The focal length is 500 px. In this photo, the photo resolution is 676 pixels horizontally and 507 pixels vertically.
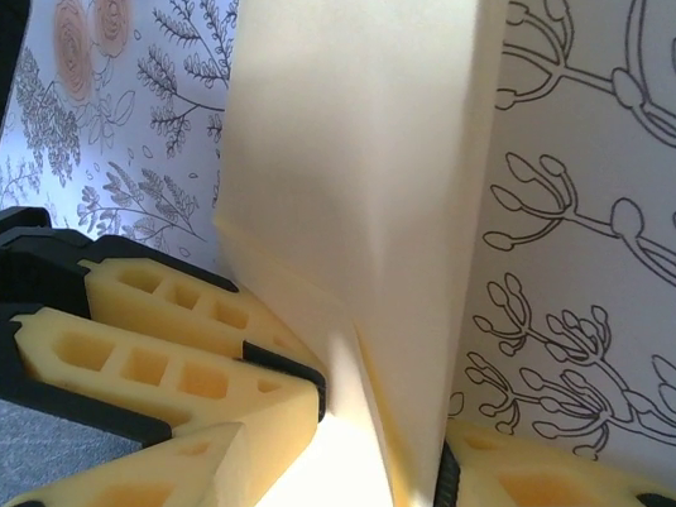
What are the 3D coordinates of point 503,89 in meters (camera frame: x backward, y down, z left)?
(-0.078, -0.026, -0.026)

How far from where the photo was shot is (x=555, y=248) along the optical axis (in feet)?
0.255

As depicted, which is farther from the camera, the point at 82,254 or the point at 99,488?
the point at 82,254

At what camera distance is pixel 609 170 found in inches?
2.76

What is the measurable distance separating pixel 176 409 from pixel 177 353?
0.016 meters

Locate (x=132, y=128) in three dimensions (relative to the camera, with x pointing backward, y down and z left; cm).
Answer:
(-17.0, -4.4, 7.2)

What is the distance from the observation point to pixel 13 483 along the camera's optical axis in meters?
0.082

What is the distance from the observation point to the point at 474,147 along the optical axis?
8.2 centimetres

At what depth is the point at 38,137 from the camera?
0.805ft

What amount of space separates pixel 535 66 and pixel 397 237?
37 mm

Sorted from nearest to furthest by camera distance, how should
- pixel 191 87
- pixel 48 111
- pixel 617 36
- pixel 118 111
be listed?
pixel 617 36 → pixel 191 87 → pixel 118 111 → pixel 48 111

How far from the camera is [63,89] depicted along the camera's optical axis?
0.686 ft

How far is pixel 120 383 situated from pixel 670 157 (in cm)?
9.3

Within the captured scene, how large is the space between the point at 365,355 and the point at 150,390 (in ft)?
0.143

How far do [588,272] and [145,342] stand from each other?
8.3cm

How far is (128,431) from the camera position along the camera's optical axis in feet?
0.257

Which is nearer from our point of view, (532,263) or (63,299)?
(532,263)

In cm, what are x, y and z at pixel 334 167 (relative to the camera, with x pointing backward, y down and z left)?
(-10.4, -1.8, 0.1)

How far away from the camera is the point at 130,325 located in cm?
11.4

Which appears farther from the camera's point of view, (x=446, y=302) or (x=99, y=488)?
(x=446, y=302)

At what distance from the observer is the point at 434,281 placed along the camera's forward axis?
0.297 feet

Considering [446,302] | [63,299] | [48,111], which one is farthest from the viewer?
[48,111]
